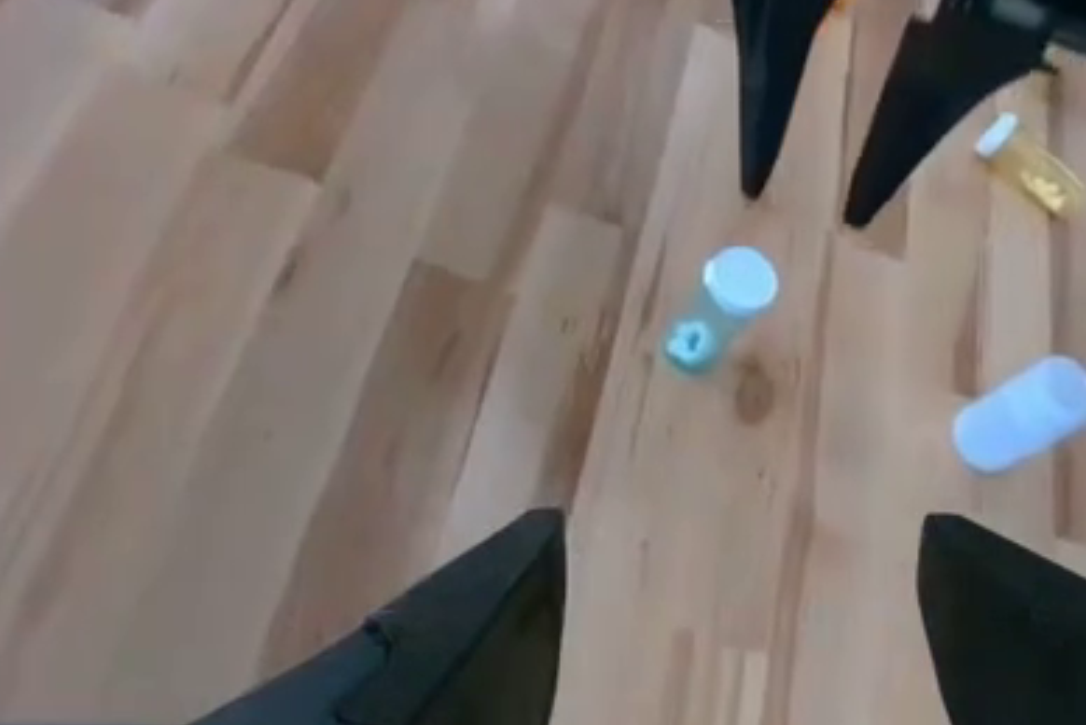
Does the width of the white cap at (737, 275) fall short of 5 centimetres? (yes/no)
Yes
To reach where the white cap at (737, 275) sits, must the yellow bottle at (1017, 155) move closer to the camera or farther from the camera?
closer
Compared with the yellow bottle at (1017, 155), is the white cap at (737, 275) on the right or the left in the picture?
left
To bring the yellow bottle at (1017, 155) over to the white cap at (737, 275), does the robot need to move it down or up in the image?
down
